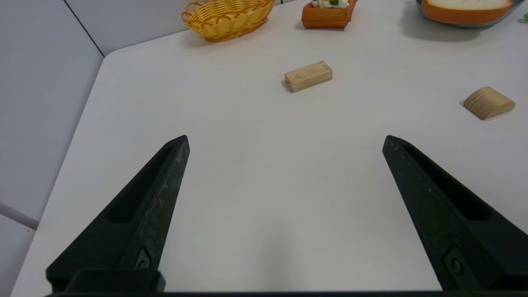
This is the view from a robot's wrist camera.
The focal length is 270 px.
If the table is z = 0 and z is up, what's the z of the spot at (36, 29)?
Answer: Approximately 11.5 centimeters.
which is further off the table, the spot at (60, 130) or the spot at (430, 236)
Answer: The spot at (430, 236).
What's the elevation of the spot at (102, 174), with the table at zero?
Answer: Approximately 0.0 centimeters.
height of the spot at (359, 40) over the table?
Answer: Approximately 0.0 centimeters.
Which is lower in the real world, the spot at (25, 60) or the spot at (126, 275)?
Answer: The spot at (25, 60).
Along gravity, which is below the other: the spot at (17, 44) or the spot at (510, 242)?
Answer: The spot at (17, 44).
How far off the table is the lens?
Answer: Approximately 23.5 centimeters.
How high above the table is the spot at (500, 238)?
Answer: Approximately 15.6 centimeters.
